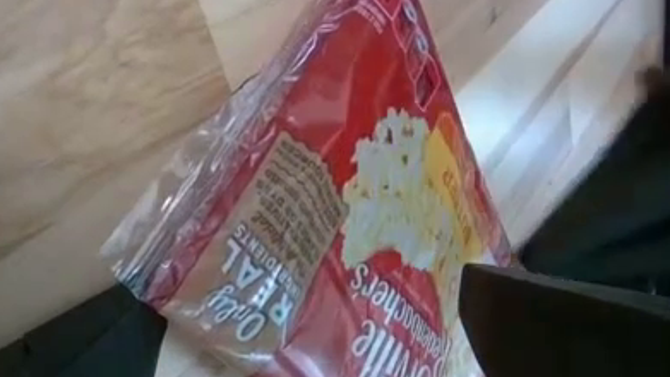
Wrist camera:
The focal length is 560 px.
- Please give the horizontal and the vertical move that line up the jaws with the red popcorn bag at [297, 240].
- Relative to where the gripper currently aims, the red popcorn bag lies 0.1 centimetres left and 0.5 centimetres up.
- Depth reading at the red popcorn bag?
- The camera is separated from the red popcorn bag by 12.2 centimetres.
